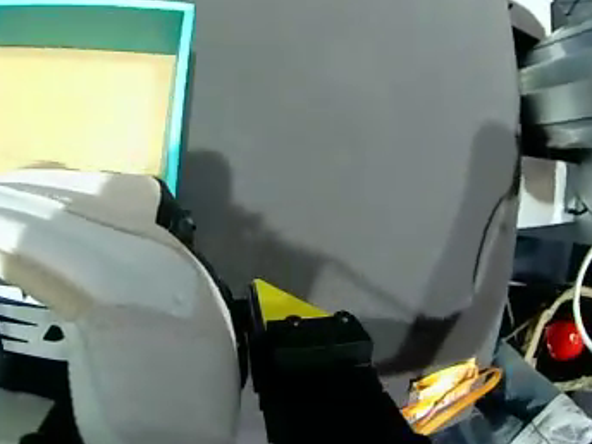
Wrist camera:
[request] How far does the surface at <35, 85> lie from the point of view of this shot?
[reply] ~33.3 centimeters
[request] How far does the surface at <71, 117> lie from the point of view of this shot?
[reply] ~35.6 centimeters
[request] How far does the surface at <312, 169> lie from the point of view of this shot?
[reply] ~46.9 centimeters
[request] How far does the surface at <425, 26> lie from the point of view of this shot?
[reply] ~50.6 centimeters
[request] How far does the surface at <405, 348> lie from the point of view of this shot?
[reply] ~56.4 centimeters
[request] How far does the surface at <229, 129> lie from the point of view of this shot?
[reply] ~42.7 centimeters
